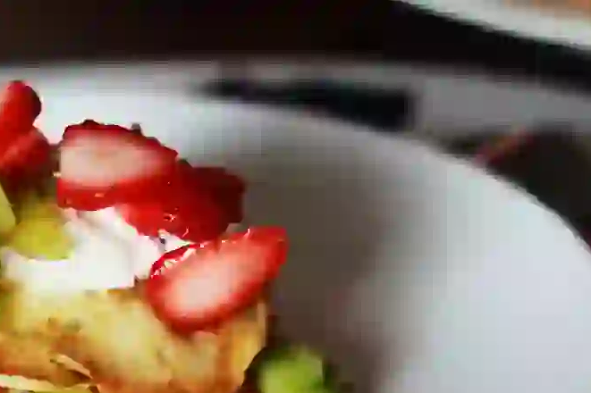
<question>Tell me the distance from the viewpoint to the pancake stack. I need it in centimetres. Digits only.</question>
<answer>41.5</answer>
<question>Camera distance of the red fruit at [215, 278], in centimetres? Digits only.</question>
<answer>42.5</answer>
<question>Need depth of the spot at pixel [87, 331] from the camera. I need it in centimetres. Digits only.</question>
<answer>42.3</answer>
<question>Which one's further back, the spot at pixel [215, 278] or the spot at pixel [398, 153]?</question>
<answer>spot at pixel [398, 153]</answer>
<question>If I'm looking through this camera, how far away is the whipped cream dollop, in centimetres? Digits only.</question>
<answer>42.7</answer>
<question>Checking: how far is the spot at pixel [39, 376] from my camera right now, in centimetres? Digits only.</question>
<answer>41.1</answer>
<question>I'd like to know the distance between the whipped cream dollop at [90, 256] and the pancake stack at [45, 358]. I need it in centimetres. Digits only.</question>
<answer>2.6</answer>
